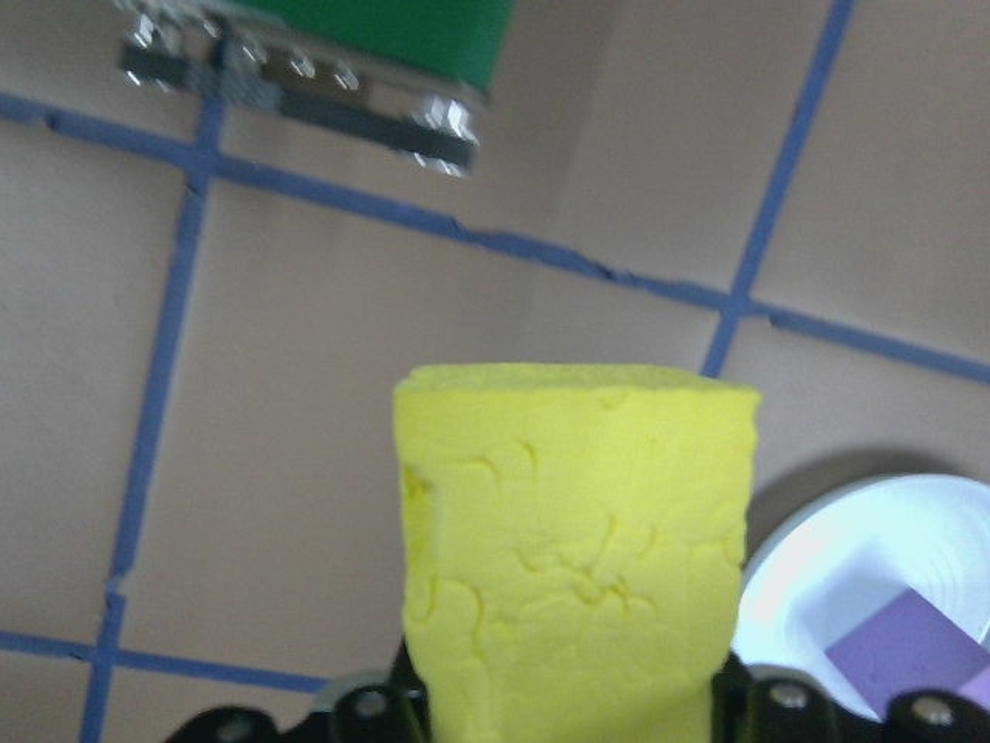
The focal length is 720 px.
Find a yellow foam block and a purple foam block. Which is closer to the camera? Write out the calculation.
Yellow foam block: pixel (576, 496), depth ≈ 10.5 cm
Purple foam block: pixel (905, 649), depth ≈ 35.4 cm
Depths: 10.5 < 35.4
Answer: yellow foam block
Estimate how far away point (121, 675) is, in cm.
35.4
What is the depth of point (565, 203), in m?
0.313
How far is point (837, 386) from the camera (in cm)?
35.3
